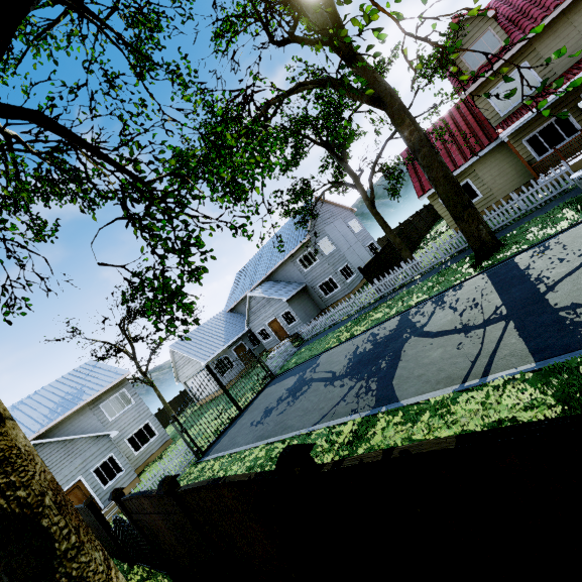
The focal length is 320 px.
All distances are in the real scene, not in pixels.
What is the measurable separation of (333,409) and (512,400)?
5894mm

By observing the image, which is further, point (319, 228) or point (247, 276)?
point (247, 276)

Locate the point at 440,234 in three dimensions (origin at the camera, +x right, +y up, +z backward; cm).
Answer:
(1145, 438, -2475)

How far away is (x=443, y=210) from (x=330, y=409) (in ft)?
52.4

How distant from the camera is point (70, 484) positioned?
18047 mm

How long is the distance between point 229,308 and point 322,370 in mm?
22480

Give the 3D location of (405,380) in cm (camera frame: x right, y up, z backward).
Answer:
(318, -246, -904)

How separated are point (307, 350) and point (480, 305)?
12.9 m

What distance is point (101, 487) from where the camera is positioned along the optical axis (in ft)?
61.7

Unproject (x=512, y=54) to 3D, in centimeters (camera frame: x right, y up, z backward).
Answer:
(1074, 1144, -1540)

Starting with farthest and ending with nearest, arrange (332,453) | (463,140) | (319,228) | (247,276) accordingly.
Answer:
(247,276) → (319,228) → (463,140) → (332,453)

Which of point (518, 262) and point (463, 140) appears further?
point (463, 140)

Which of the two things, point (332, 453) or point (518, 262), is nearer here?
point (332, 453)

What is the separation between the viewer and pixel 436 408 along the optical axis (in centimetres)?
705

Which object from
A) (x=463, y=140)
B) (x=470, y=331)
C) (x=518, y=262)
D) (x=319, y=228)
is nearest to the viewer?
(x=470, y=331)

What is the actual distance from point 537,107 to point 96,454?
24.3 metres

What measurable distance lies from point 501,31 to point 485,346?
16.7m

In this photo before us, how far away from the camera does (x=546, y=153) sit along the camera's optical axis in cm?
1643

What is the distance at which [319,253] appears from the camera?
27.7m

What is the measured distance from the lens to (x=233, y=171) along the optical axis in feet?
20.6

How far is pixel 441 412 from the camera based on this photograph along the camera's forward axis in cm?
668

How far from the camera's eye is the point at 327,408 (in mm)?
11133

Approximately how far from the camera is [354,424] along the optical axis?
891 cm
